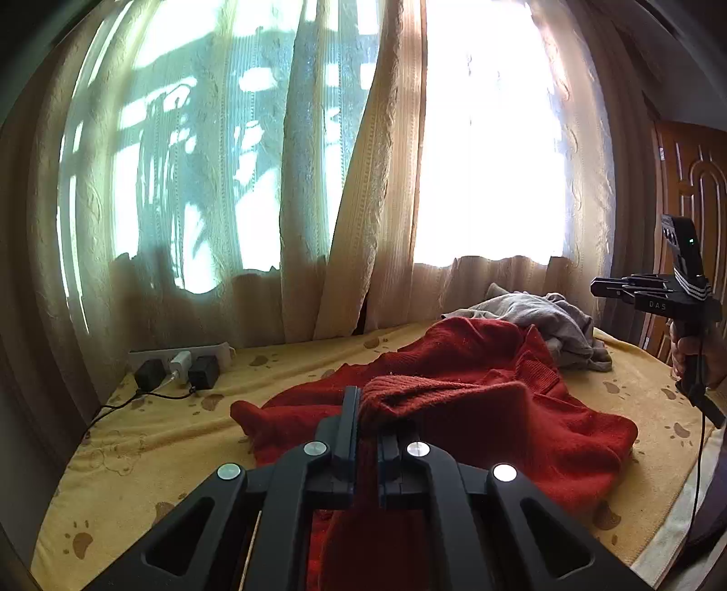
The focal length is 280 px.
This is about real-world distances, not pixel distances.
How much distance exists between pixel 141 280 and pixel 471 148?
825 millimetres

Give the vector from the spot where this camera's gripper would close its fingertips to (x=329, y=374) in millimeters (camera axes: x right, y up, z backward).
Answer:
(-62, -58, -328)

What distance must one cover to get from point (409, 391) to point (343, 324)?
498 mm

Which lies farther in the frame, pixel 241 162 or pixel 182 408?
pixel 241 162

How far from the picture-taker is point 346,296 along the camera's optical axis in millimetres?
570

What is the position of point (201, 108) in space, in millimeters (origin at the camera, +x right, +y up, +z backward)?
(-318, 403, -349)

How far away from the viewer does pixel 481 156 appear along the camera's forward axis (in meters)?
0.57

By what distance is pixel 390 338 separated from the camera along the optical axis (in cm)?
58.3

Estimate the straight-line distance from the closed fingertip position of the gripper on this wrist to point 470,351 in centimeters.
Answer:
29.8

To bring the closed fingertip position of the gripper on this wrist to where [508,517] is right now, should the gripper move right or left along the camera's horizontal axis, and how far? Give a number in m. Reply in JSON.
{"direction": "right", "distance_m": 0.034}

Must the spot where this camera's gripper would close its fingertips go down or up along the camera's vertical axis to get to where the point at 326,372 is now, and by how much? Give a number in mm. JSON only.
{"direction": "down", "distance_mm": 56}

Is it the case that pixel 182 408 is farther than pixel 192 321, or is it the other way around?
pixel 192 321

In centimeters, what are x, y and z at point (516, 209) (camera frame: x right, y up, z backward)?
(42.0, 30.6, -66.0)

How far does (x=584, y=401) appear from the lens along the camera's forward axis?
0.32m

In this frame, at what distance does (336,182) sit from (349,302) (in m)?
0.25

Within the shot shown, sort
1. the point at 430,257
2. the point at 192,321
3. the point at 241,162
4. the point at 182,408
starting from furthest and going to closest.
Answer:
the point at 430,257
the point at 192,321
the point at 241,162
the point at 182,408

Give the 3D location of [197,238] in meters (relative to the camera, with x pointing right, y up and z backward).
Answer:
(-0.327, 0.155, -0.452)

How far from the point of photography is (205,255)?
18.77 inches

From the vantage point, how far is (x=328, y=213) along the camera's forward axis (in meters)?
0.52

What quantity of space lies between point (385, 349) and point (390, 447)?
45.6 centimetres

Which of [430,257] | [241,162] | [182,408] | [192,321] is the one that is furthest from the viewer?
[430,257]

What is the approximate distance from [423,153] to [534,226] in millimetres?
428

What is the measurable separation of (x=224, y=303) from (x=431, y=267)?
0.47 metres

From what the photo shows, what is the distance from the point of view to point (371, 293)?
0.61 metres

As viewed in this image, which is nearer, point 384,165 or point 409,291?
point 384,165

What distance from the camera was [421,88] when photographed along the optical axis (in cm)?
43.5

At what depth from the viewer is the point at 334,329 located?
0.60 metres
